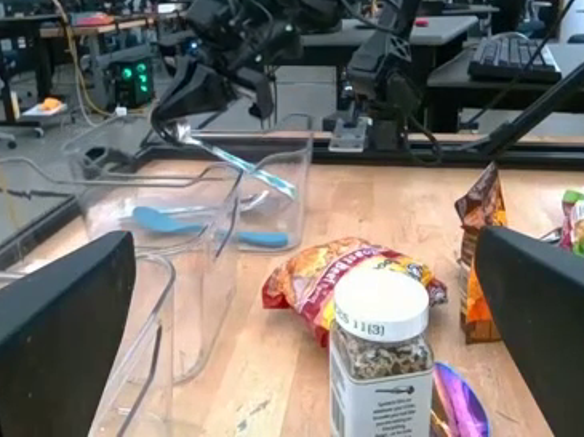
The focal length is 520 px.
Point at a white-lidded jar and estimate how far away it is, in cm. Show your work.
Pixel: (383, 357)
Opposite edges: (330, 352), (431, 352)
Size in pixels = 431 − 330 = 101 px
True size ≈ 4.8 cm
Depth = focal length × true size ÷ size in pixels = 520 × 4.8 ÷ 101 = 24.7 cm
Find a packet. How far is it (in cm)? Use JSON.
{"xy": [304, 277], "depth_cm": 41.0}
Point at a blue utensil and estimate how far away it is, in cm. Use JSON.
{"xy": [151, 218], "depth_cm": 57.5}
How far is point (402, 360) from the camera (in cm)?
23.9
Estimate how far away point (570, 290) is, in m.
0.078
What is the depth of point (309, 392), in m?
0.340
